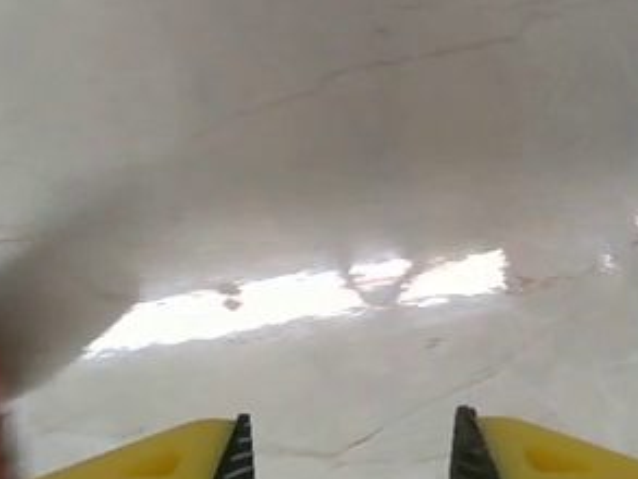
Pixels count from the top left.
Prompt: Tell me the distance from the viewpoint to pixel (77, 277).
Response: 0.140 m

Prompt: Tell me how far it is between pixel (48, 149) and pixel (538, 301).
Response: 0.081 m

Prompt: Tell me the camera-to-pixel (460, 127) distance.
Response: 0.128 m

